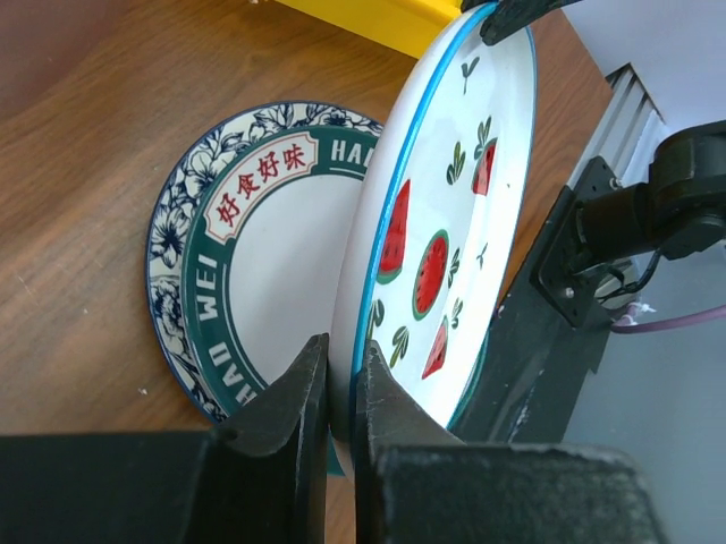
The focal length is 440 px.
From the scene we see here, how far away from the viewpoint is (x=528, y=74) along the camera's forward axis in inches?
8.11

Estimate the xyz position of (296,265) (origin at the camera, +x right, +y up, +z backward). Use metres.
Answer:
(-0.042, 0.006, -0.254)

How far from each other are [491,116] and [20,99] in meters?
0.225

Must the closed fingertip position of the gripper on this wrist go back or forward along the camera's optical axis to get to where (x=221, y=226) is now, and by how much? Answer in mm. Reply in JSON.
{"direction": "forward", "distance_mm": 75}

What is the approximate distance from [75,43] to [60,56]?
0.036 feet

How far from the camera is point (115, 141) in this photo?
9.00 inches

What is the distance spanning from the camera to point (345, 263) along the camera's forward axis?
11.0 cm

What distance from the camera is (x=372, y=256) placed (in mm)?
107

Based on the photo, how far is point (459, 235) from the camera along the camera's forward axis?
0.738 ft

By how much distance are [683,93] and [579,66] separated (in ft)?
0.553

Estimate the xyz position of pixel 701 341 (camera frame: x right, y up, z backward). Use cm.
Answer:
(40.0, -8.0, -52.8)

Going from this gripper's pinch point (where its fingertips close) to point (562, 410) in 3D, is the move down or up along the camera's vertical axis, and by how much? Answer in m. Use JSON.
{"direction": "down", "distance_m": 0.089}

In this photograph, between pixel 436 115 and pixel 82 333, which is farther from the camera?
pixel 82 333

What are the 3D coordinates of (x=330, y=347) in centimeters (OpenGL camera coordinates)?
(-1.0, -1.8, -11.3)

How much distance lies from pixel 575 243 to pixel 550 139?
0.377 ft

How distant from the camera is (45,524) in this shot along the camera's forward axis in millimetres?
30

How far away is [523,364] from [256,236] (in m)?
0.238

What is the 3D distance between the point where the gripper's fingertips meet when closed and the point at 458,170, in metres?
0.098

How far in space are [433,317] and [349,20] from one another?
0.227 metres

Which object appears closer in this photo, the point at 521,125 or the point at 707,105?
the point at 521,125

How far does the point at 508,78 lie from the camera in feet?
0.665

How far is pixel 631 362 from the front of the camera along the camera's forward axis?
43.9 cm

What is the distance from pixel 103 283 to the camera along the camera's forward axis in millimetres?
213

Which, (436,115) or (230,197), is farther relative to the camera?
(230,197)

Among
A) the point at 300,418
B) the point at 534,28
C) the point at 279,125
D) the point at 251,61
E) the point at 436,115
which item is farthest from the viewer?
the point at 534,28

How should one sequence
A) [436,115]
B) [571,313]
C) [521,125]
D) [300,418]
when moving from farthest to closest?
[571,313], [521,125], [436,115], [300,418]

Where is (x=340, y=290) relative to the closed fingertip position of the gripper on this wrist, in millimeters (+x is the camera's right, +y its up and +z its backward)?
(1, 21, 38)
